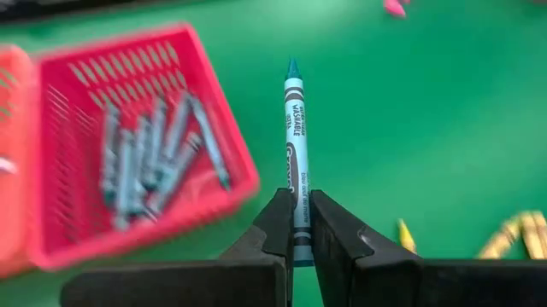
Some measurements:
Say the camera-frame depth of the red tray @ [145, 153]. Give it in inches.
8.3 inches

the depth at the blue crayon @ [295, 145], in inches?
4.2 inches

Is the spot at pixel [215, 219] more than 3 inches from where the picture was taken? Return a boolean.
true

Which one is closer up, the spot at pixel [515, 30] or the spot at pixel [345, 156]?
the spot at pixel [345, 156]

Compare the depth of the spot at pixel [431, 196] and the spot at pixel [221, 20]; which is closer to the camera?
the spot at pixel [431, 196]

